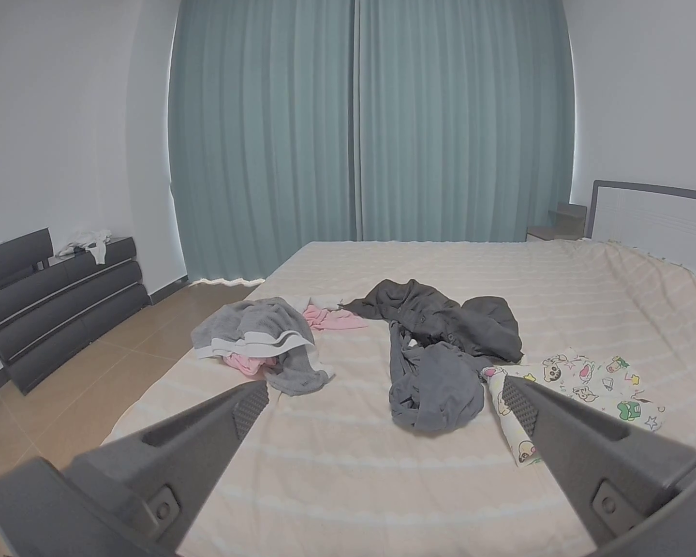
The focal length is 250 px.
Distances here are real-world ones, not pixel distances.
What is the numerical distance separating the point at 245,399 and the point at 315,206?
1.831 meters

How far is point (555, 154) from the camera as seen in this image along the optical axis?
1404 mm

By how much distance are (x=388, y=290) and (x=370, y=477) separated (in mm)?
486

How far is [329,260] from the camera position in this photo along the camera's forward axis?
1200 millimetres

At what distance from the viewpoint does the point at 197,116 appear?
164.7 centimetres

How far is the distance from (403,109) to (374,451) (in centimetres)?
184.6

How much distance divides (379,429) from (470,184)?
1.748m

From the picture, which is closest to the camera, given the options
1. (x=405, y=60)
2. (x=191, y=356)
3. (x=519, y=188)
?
(x=191, y=356)

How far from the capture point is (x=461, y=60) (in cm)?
125.8

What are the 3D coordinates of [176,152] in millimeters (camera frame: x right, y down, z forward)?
(-1464, -1006, 1759)

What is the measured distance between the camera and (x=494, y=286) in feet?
2.645

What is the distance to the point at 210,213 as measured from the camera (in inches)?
76.09

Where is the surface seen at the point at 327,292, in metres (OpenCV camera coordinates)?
(-0.070, 0.046, 0.857)

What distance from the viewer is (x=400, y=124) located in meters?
1.514

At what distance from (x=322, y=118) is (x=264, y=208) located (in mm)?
798

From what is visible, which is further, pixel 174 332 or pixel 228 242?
pixel 228 242

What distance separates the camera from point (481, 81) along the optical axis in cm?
129.5

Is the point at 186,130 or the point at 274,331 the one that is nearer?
the point at 274,331

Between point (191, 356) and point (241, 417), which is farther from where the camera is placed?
point (191, 356)

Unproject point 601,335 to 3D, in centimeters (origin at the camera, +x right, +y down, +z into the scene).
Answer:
(64.5, 16.3, 44.4)

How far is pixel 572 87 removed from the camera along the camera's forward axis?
1125mm

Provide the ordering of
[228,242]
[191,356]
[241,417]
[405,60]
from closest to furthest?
[241,417], [191,356], [405,60], [228,242]

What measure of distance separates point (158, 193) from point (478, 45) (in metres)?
2.699
